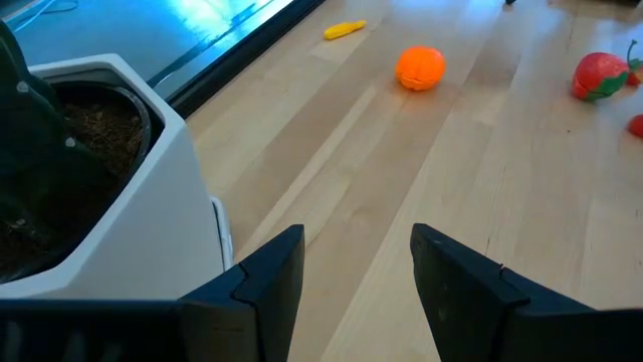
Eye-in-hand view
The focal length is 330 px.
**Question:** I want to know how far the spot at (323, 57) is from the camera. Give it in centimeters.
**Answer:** Roughly 40.4 cm.

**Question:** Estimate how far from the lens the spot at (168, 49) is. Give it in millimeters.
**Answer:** Roughly 1830 mm.

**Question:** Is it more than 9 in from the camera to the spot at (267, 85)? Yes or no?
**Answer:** Yes.

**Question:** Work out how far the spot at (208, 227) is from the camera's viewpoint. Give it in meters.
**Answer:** Roughly 0.190 m.

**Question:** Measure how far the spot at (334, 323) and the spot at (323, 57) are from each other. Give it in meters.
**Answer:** Roughly 0.311 m.

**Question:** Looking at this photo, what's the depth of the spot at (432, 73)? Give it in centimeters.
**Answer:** Roughly 34.8 cm.

